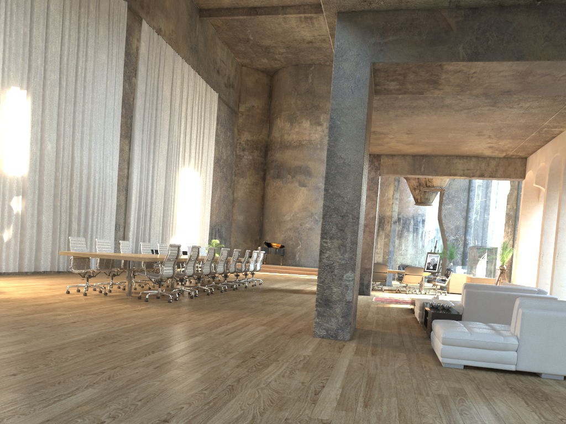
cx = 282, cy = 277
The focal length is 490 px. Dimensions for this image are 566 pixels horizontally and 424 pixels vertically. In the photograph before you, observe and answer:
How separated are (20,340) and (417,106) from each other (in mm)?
7552

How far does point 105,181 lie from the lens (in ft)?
49.9

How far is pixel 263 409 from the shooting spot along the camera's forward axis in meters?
3.02

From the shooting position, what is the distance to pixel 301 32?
23078 millimetres

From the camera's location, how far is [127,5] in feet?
51.8

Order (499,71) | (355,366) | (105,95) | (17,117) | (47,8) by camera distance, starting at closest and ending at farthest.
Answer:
(355,366)
(499,71)
(17,117)
(47,8)
(105,95)

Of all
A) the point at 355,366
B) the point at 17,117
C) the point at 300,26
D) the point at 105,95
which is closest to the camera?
the point at 355,366

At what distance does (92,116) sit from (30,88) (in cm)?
250

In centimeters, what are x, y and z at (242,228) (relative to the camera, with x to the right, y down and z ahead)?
(-236, -287, 2856)

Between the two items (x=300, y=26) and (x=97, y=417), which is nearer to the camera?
(x=97, y=417)

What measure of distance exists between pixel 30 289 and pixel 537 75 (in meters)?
8.77

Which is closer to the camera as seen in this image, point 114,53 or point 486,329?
point 486,329

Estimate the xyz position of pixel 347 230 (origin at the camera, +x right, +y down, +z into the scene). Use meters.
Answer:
(0.76, -0.56, 5.75)

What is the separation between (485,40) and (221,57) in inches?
857

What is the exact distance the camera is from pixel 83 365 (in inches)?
149

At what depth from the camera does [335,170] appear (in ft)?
18.9

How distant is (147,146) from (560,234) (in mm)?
13641

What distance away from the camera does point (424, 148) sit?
12.1 meters

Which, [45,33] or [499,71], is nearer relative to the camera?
[499,71]

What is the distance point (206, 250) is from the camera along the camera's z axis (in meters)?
22.9

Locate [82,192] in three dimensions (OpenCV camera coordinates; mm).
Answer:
(-5803, -2455, 14068)

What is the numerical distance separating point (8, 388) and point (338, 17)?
5160 mm

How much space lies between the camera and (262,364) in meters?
4.24
